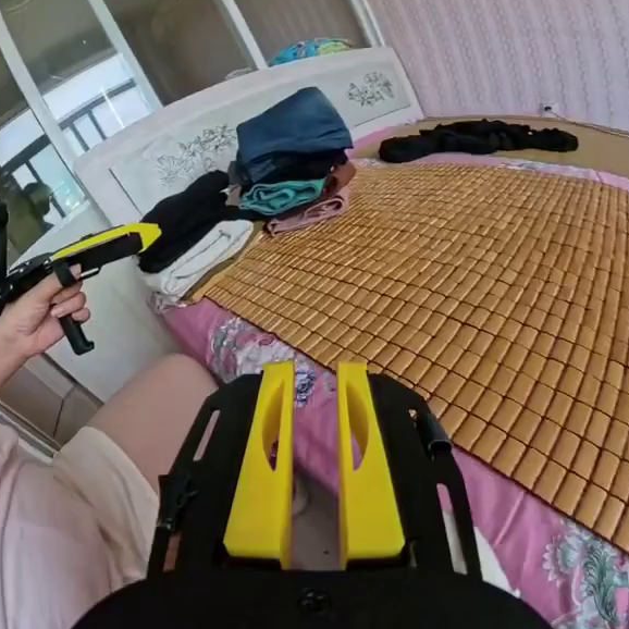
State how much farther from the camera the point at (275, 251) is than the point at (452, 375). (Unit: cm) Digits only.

44.6

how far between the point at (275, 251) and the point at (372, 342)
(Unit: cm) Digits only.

44.9

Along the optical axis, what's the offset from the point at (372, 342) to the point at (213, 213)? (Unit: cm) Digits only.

36.6

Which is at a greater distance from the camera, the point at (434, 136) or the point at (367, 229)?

point at (434, 136)

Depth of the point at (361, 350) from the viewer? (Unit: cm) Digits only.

42.1

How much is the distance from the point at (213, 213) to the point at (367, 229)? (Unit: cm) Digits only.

40.8

